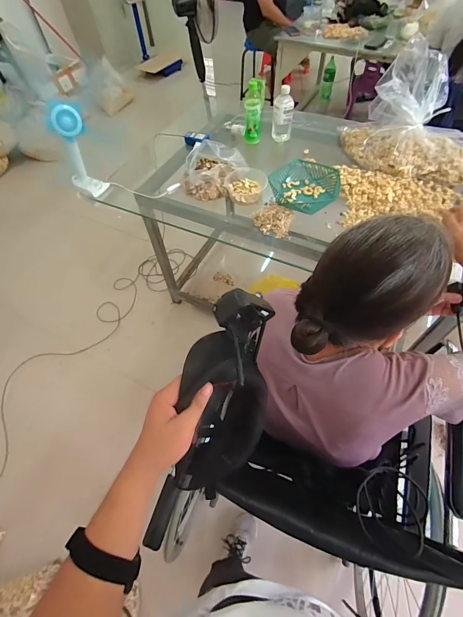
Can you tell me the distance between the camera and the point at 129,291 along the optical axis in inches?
66.66

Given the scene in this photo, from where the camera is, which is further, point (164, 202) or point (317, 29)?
point (317, 29)

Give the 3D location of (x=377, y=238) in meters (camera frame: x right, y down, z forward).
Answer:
(0.169, -0.081, 0.356)

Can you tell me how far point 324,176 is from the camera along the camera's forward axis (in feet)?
3.479

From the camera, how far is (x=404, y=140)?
1023 mm

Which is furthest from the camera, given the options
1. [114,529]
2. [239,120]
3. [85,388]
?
[85,388]

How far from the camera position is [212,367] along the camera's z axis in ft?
1.208

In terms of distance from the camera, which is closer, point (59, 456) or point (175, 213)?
point (175, 213)

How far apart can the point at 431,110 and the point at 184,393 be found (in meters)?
1.196

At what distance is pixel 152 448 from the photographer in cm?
33.8

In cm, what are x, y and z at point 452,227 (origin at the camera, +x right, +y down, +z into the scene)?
(44.6, -16.2, 61.8)

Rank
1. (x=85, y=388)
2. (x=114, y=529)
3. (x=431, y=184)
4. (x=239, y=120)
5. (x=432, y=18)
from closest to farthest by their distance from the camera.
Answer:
(x=114, y=529) → (x=431, y=184) → (x=239, y=120) → (x=85, y=388) → (x=432, y=18)

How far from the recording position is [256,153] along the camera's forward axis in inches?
50.68

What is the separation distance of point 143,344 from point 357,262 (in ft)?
4.498

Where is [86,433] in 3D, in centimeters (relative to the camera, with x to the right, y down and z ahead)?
(-63.6, 55.2, 134.8)

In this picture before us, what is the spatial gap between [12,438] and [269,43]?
2.663 meters

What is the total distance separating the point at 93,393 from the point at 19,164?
74.30 inches

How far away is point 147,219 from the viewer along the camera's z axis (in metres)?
1.193

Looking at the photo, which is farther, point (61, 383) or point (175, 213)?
point (61, 383)

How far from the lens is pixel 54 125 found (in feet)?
2.927

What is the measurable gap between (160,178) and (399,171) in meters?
0.861

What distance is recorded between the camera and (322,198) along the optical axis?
102.0 cm

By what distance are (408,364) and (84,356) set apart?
1.428 meters
